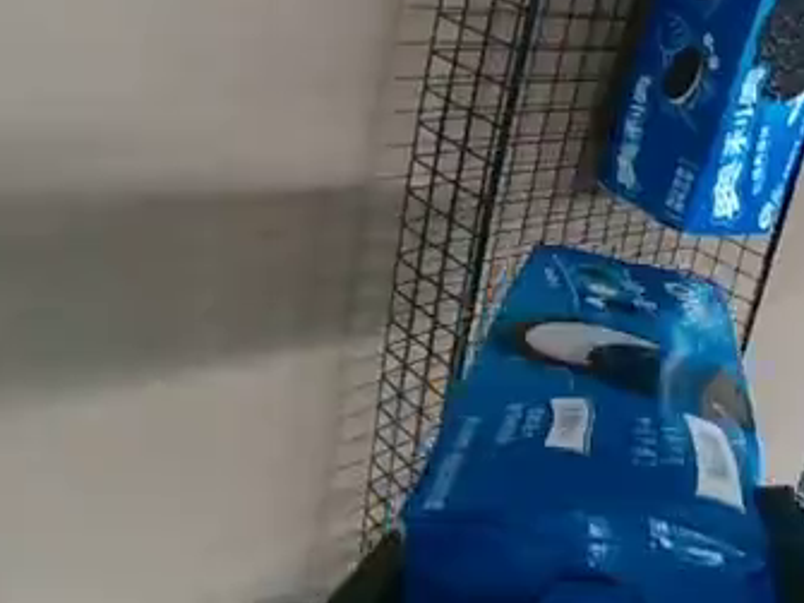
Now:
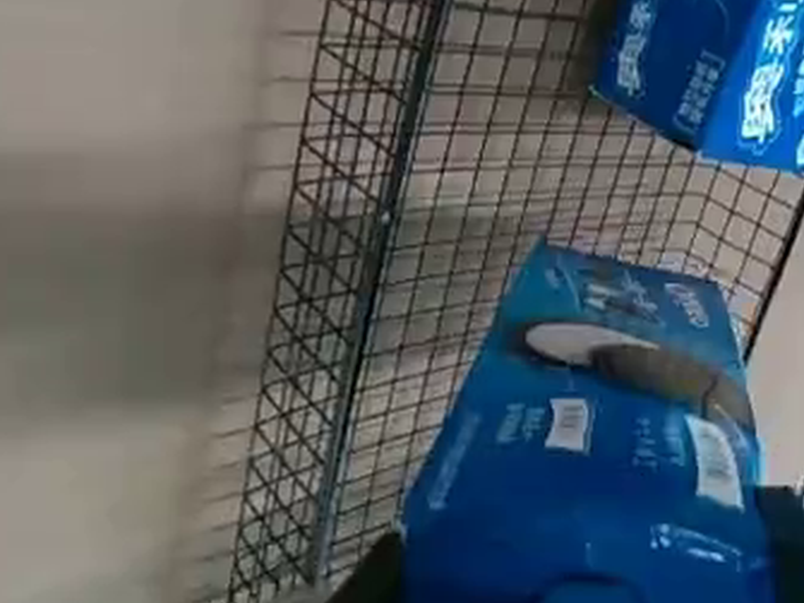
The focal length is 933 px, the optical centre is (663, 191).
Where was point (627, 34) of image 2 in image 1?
[623, 143]
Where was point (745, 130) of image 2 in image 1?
[716, 212]
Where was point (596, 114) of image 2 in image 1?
[603, 198]
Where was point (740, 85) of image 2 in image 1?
[709, 182]
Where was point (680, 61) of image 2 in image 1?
[664, 165]
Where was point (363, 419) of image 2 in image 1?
hidden
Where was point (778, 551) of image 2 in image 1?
on the gripper
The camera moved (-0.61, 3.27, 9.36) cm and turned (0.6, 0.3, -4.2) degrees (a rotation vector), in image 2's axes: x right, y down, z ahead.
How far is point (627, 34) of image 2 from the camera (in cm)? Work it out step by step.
Match in image 1: (623, 143)
Lens distortion: small
Without the rotation = (623, 143) rotated by (-0.6, -0.3, 4.2) degrees = (621, 150)
Shift in y = 150 - 34 = 116 px
Pixels from centre = 150 - 191 = -41 px
Depth = (focal length · move down - pixels from centre · move ahead) / shift = (933 · 3.27 - (-41) · 9.36) / 116 = (3050.91 - (-383.76)) / 116 = 3434.67 / 116 = 29.6 cm
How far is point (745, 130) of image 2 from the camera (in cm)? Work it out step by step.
Match in image 1: (716, 212)
Lens distortion: small
Without the rotation = (716, 212) rotated by (-0.6, -0.3, 4.2) degrees = (709, 225)
Shift in y = 225 - 130 = 95 px
Pixels from centre = 225 - 191 = 34 px
Depth = (focal length · move down - pixels from centre · move ahead) / shift = (933 · 3.27 - 34 · 9.36) / 95 = (3050.91 - 318.24) / 95 = 2732.67 / 95 = 28.8 cm
